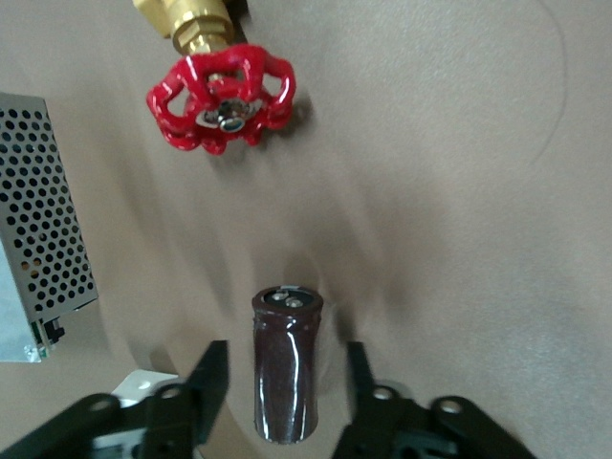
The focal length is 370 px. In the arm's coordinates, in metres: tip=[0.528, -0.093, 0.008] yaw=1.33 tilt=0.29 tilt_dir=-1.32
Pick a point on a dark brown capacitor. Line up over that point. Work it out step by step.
Dark brown capacitor: at (285, 367)
Where the gripper would land: (285, 373)
Error right in the picture ~ 0.004 m
Error up in the picture ~ 0.011 m
Picture right, in the arm's axes = (cos(yaw), sin(yaw)) = (cos(1.33), sin(1.33)) = (0.238, 0.971)
Picture up, in the arm's axes = (-sin(yaw), cos(yaw)) = (-0.971, 0.238)
Move = error right * picture right + error up * picture up = 0.004 * (0.238, 0.971) + 0.011 * (-0.971, 0.238) = (-0.010, 0.007) m
Goal = tip + move = (0.528, -0.093) + (-0.010, 0.007) = (0.518, -0.086) m
Length of the move = sqrt((-0.010)**2 + 0.007**2) = 0.012 m
Lined up already (within 0.02 m)? 0.012 < 0.02, so yes
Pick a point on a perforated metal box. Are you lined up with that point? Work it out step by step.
Perforated metal box: at (43, 259)
Where the gripper would land: (285, 373)
Error right in the picture ~ -0.119 m
Error up in the picture ~ 0.048 m
Picture right, in the arm's axes = (cos(yaw), sin(yaw)) = (cos(1.33), sin(1.33)) = (0.238, 0.971)
Picture up, in the arm's axes = (-sin(yaw), cos(yaw)) = (-0.971, 0.238)
Move = error right * picture right + error up * picture up = -0.119 * (0.238, 0.971) + 0.048 * (-0.971, 0.238) = (-0.075, -0.104) m
Goal = tip + move = (0.528, -0.093) + (-0.075, -0.104) = (0.453, -0.197) m
Length of the move = sqrt((-0.075)**2 + (-0.104)**2) = 0.128 m
Lined up (within 0.02 m)? 0.128 >= 0.02, so no
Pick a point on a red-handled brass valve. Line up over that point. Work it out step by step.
Red-handled brass valve: at (221, 100)
Where the gripper would land: (285, 373)
Error right in the picture ~ -0.008 m
Error up in the picture ~ 0.112 m
Picture right, in the arm's axes = (cos(yaw), sin(yaw)) = (cos(1.33), sin(1.33)) = (0.238, 0.971)
Picture up, in the arm's axes = (-sin(yaw), cos(yaw)) = (-0.971, 0.238)
Move = error right * picture right + error up * picture up = -0.008 * (0.238, 0.971) + 0.112 * (-0.971, 0.238) = (-0.111, 0.019) m
Goal = tip + move = (0.528, -0.093) + (-0.111, 0.019) = (0.417, -0.074) m
Length of the move = sqrt((-0.111)**2 + 0.019**2) = 0.113 m
Lined up already (within 0.02 m)? 0.113 >= 0.02, so no
